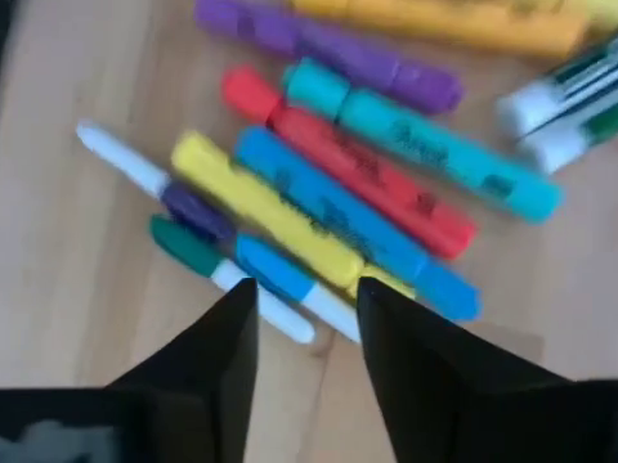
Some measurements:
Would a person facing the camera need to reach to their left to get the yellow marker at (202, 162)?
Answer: no
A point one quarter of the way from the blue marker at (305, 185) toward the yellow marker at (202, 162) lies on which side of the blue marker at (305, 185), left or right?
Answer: left
